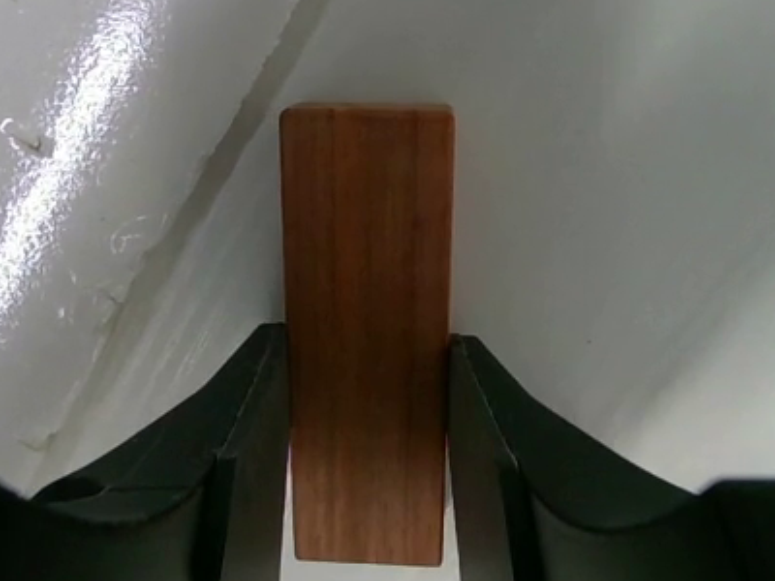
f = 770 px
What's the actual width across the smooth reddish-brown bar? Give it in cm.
Close to 2.8 centimetres.

